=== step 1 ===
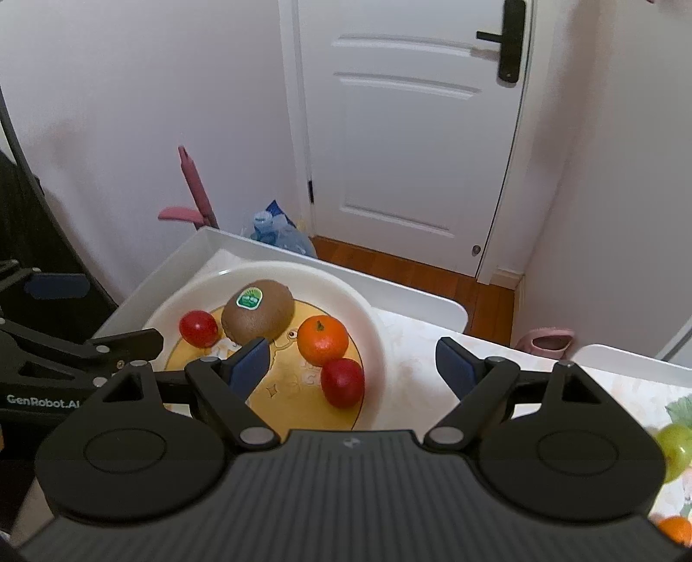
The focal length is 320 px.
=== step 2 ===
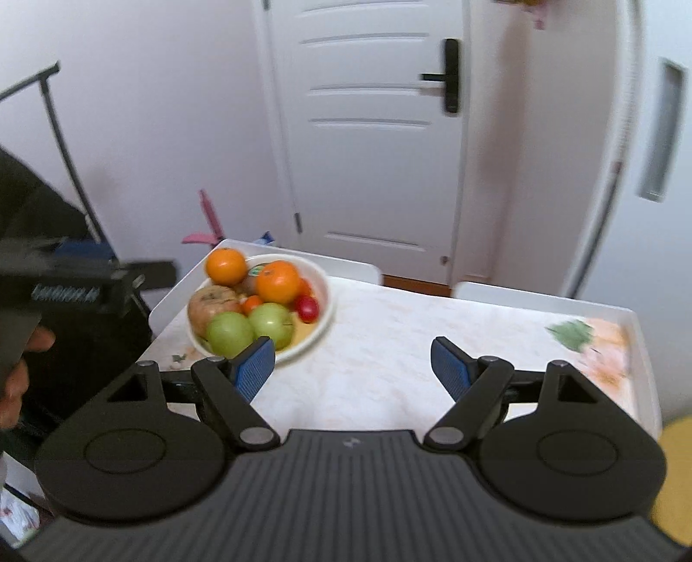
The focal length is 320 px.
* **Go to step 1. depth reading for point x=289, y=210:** 128.6 centimetres
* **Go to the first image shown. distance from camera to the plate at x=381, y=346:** 21.4 centimetres
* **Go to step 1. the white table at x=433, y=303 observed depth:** 24.1 centimetres
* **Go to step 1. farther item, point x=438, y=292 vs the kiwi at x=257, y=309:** Point x=438, y=292
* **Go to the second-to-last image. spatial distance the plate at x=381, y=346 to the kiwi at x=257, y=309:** 9.1 centimetres
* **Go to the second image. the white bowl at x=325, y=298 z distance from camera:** 40.4 centimetres
